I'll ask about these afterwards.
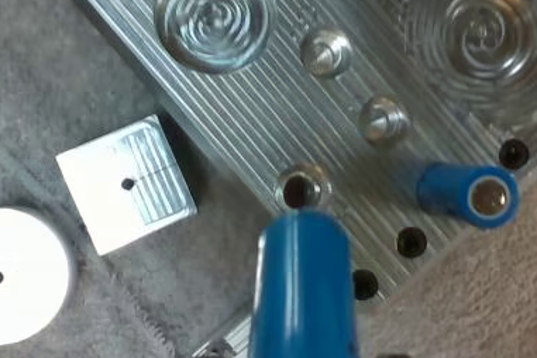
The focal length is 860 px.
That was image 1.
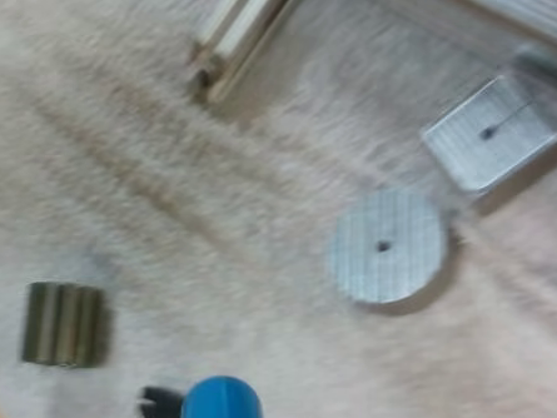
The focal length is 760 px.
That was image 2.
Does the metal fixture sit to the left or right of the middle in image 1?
left
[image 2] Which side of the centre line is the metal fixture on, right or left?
right
